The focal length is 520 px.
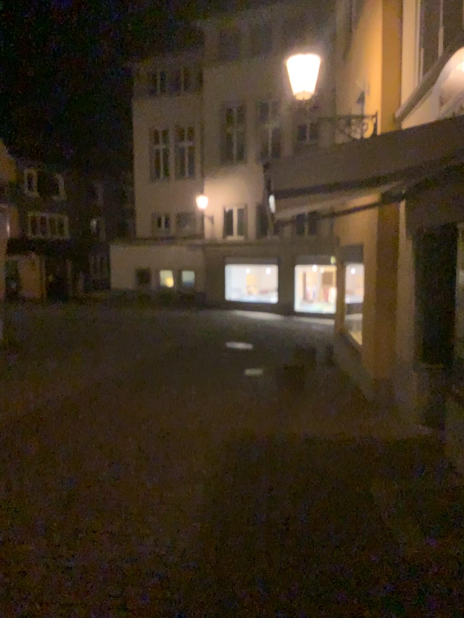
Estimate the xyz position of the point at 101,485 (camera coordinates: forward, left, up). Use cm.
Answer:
(385, 96, -135)

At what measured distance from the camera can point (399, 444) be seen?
4898 mm

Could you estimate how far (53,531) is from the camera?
10.3 feet

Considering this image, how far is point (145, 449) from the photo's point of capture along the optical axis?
4.66 m

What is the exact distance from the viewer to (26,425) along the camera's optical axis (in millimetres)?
4922

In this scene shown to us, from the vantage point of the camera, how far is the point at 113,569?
281 cm

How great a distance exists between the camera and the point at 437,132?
296 cm

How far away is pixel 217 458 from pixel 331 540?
161cm

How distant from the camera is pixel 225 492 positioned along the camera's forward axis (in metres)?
3.91

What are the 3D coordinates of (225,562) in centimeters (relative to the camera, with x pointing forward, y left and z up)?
(296, 4, -148)

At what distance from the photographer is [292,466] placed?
4.52 meters

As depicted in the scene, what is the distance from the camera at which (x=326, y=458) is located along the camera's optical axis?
4652 millimetres

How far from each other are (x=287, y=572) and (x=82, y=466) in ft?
6.62

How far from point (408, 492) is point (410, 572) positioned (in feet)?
3.65

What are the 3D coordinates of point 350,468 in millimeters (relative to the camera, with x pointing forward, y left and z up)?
(4402, -1008, -1404)
